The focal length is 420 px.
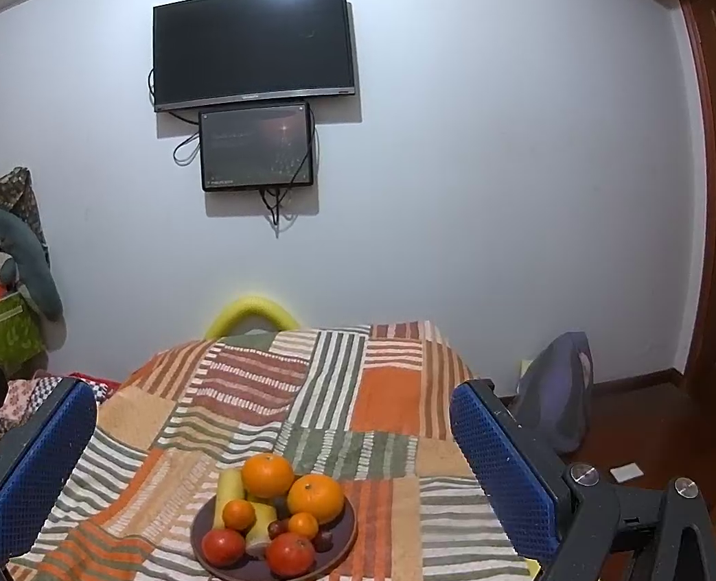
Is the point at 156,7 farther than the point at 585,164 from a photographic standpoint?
No

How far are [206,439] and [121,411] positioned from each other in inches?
6.36

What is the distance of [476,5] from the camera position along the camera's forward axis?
1351 millimetres

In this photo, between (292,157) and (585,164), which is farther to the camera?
(585,164)

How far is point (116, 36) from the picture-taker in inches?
50.14

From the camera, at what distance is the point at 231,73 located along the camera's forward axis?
1293 millimetres

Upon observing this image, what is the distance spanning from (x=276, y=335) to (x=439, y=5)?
1.365 m

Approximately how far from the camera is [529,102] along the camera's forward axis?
1456 mm

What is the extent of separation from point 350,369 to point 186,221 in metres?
1.005

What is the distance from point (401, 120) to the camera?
57.00 inches

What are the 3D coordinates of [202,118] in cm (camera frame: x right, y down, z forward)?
(-52.3, -60.3, 131.9)

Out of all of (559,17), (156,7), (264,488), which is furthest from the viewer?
(559,17)

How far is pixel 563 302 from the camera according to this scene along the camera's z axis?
5.451 ft

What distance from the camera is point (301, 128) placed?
1.354 m

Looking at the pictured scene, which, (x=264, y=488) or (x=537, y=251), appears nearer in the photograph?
(x=264, y=488)

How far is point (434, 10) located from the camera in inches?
53.16

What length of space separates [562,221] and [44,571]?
182.8 centimetres

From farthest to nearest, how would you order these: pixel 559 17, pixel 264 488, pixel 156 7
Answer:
1. pixel 559 17
2. pixel 156 7
3. pixel 264 488

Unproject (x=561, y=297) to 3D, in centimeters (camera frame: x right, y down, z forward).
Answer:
(86.9, 3.8, 165.6)

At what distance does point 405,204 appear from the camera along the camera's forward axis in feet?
4.991

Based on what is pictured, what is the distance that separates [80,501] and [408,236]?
1337mm

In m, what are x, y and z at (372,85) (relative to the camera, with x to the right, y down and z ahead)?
(0.077, -0.733, 1.410)

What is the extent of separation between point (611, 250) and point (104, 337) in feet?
7.310
